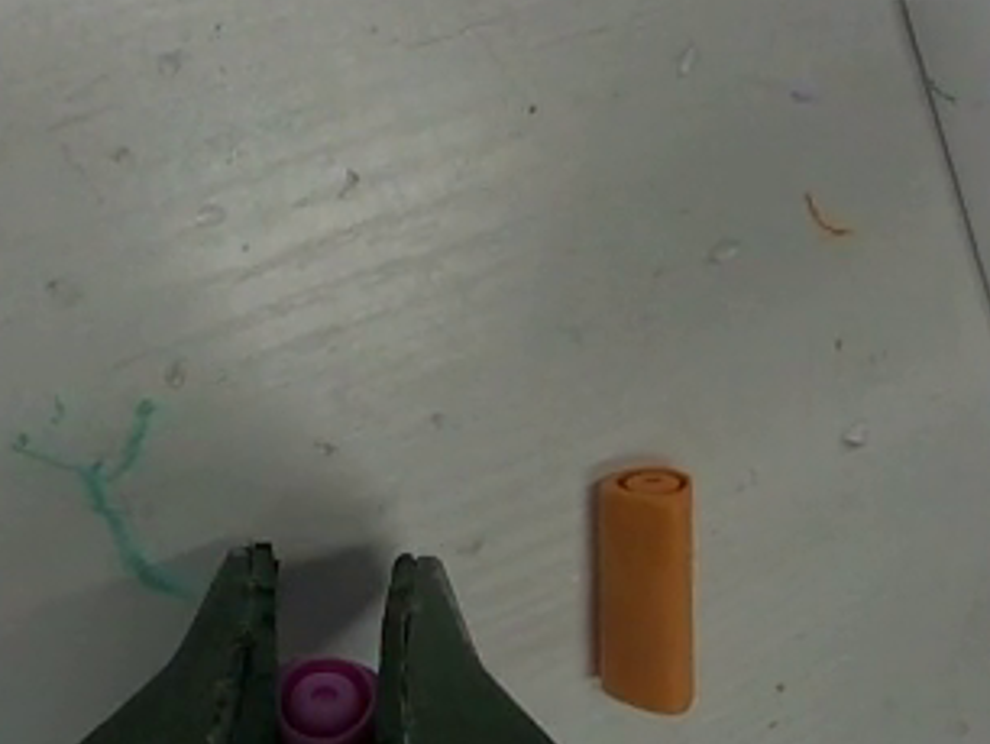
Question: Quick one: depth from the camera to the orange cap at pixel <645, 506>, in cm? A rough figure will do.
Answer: About 16 cm.

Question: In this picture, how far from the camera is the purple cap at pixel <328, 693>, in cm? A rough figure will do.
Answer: About 12 cm.

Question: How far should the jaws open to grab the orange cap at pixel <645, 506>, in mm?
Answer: About 12 mm.

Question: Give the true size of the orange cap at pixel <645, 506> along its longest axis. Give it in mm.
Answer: About 31 mm.

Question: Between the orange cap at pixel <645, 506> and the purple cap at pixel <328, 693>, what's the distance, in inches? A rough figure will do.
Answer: About 2 in.

